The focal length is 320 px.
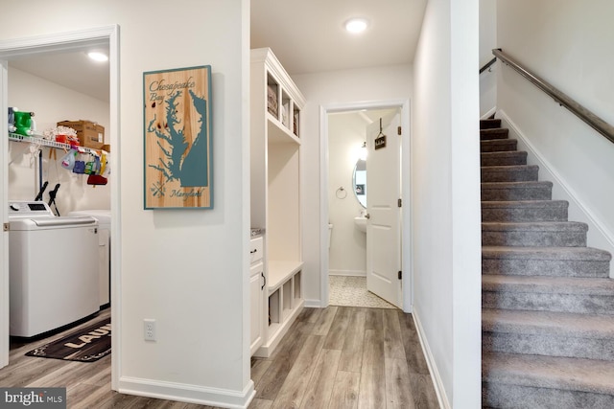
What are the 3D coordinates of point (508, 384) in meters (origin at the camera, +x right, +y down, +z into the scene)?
(0.97, 0.87, 1.55)

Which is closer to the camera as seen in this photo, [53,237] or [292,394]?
[292,394]

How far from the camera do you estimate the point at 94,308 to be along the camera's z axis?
3068mm

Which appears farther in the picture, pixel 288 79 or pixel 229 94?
pixel 288 79

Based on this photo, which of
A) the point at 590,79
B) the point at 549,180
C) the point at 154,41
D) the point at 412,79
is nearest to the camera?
the point at 154,41

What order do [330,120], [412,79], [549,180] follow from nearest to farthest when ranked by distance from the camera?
[549,180]
[412,79]
[330,120]

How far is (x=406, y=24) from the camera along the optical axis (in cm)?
250

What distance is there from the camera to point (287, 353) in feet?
7.49

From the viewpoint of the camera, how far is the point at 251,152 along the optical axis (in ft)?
7.49

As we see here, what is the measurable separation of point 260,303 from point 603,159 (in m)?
2.38

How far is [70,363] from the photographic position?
215 centimetres

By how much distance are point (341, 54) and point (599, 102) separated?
6.43 ft

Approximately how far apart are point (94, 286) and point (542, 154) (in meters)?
4.25

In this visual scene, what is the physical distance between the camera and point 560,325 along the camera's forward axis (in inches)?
67.2

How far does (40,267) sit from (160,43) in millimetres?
2104

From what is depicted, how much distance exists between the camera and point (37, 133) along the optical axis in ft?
9.61

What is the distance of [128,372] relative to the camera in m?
1.79

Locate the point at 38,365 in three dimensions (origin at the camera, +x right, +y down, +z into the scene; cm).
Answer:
(-177, 107, 212)

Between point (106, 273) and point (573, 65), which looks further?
point (106, 273)

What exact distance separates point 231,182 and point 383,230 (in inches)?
91.3

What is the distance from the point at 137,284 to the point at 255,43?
2166 mm

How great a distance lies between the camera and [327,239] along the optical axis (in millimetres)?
3365

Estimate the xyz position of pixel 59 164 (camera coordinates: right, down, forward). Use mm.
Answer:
(-2720, -444, 3537)
